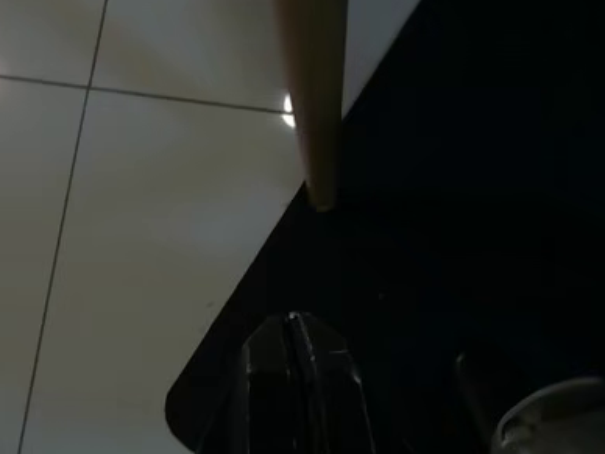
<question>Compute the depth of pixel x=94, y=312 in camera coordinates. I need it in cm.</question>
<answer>73.7 cm from the camera.</answer>
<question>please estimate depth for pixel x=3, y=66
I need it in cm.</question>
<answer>Depth: 80.0 cm.</answer>
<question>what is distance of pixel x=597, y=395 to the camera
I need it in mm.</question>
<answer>About 313 mm.</answer>
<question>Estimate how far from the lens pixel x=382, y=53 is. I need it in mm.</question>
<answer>About 690 mm.</answer>
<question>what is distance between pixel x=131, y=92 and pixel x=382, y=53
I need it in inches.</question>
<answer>My estimate is 12.1 in.</answer>
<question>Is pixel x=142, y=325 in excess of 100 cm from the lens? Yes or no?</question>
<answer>no</answer>
